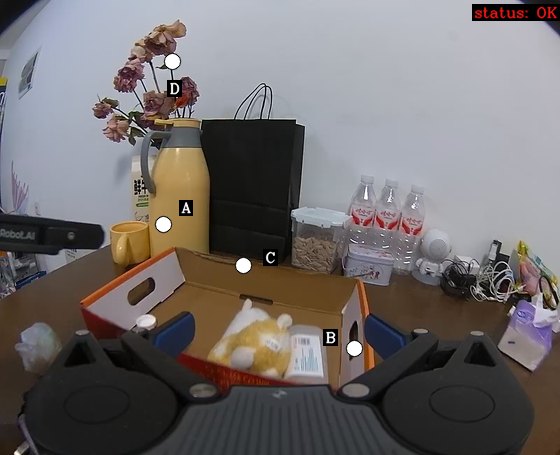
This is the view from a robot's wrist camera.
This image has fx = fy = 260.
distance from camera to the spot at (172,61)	389 millimetres.
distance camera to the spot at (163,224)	498 millimetres.
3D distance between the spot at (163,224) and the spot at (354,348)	426 millimetres.
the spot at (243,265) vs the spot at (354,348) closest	The spot at (354,348).
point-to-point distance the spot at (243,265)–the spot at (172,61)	442 millimetres.
